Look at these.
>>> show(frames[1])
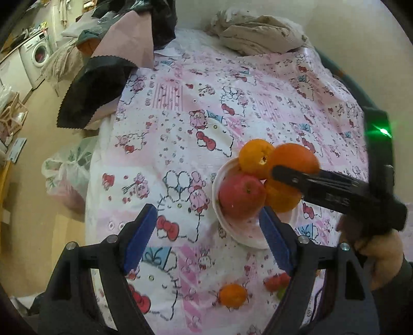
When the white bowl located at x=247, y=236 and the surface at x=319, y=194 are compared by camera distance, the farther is the white bowl located at x=247, y=236.
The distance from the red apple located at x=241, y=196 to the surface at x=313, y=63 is 843 mm.
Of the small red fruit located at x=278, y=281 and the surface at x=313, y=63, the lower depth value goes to the small red fruit located at x=278, y=281.
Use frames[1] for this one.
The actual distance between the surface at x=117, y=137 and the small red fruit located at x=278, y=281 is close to 442 mm.
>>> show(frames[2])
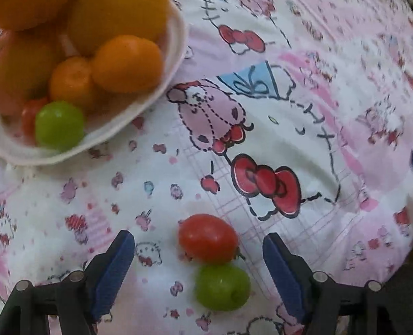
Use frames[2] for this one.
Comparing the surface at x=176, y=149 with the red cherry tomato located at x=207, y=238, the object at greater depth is the surface at x=176, y=149.
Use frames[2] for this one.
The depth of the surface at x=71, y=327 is 40 mm.
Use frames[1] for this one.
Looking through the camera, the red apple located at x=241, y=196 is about 245 mm away.
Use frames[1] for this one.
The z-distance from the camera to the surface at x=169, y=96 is 405 mm.
